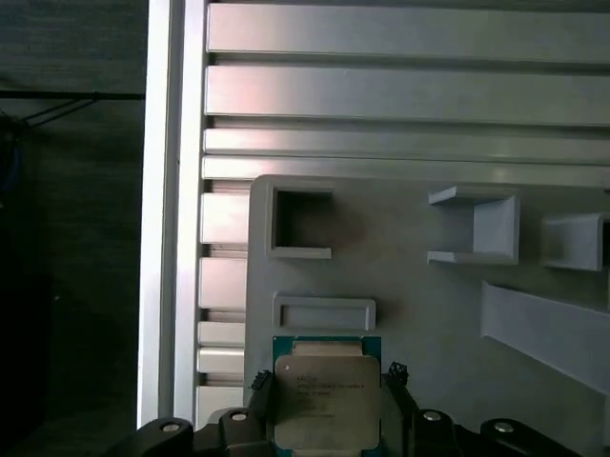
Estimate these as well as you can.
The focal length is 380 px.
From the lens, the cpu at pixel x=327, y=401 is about 15.2 centimetres away.
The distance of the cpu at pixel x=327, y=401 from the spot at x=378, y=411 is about 2.1 centimetres.
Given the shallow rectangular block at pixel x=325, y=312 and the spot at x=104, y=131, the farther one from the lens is the spot at x=104, y=131.
